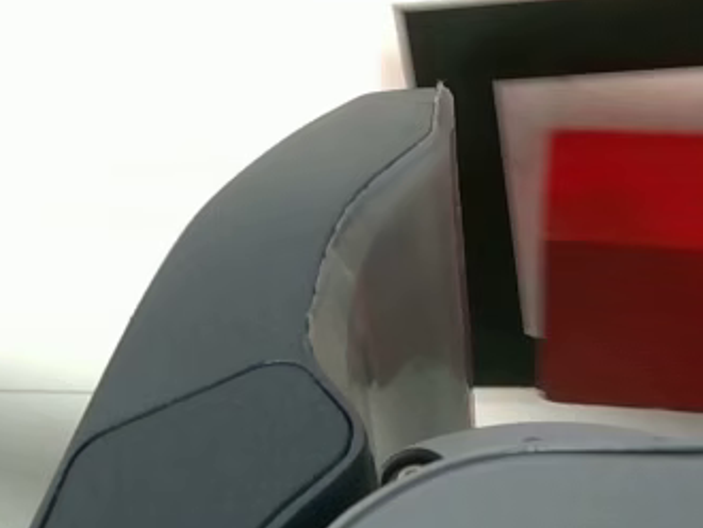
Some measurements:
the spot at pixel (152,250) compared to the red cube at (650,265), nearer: red cube at (650,265)
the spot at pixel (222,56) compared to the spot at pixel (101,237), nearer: spot at pixel (222,56)
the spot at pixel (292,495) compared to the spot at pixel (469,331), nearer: spot at pixel (292,495)
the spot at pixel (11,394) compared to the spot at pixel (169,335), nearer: spot at pixel (169,335)
